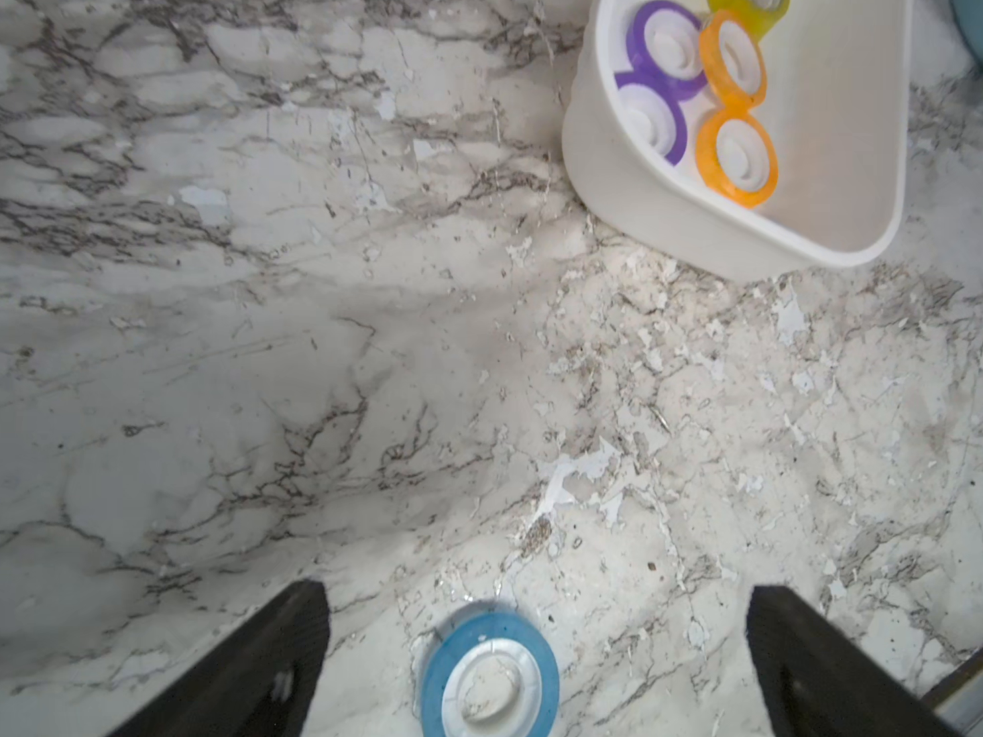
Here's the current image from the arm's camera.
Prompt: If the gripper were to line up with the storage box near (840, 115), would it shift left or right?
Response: right

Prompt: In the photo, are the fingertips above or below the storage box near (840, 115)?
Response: below

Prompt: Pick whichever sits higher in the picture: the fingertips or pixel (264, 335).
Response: pixel (264, 335)

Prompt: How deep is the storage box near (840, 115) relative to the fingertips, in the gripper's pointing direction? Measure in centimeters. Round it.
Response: 20

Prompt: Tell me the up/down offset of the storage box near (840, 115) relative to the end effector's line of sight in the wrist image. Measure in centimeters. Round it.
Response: up: 8

